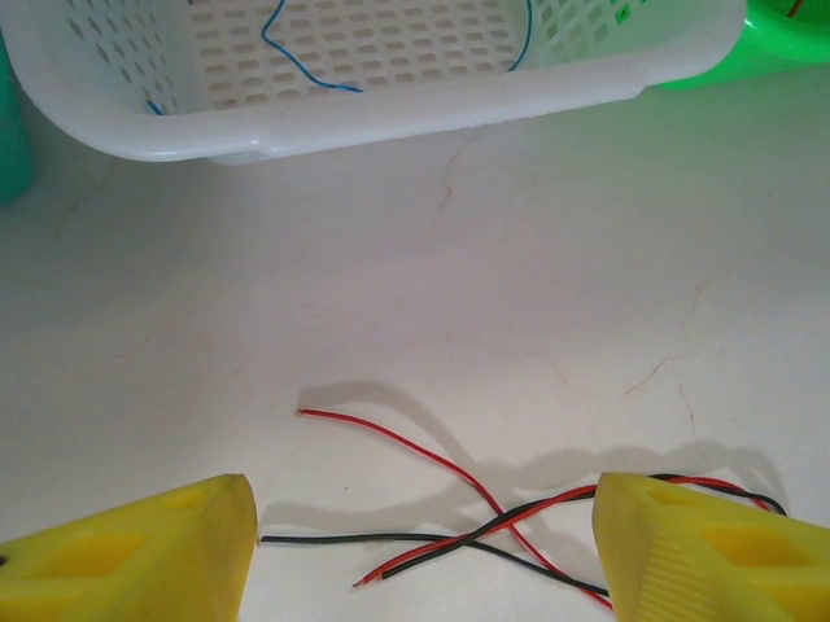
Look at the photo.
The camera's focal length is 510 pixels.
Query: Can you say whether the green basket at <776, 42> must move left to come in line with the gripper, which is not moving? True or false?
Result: True.
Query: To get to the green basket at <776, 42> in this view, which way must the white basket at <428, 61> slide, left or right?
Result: Right.
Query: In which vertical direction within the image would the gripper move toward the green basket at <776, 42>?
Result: Up.
